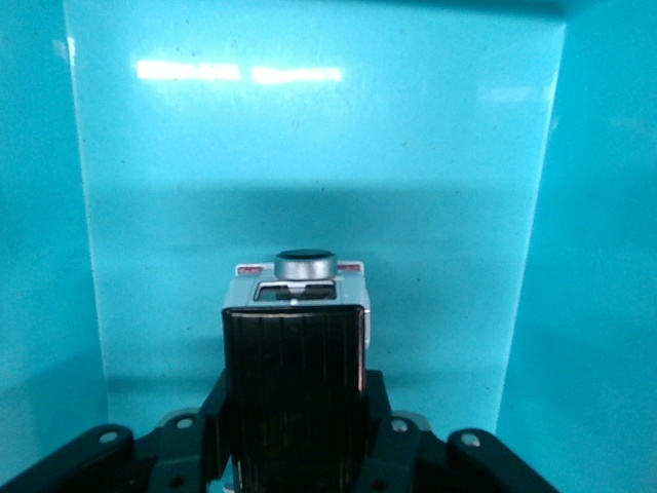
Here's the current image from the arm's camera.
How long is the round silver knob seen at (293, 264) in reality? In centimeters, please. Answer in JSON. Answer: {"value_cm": 2.1}
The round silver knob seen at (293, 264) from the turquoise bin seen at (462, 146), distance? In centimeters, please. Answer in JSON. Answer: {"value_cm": 10.7}
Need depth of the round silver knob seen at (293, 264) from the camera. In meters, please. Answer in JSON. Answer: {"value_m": 0.134}
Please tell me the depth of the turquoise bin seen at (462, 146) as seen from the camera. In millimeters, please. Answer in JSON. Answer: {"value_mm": 188}
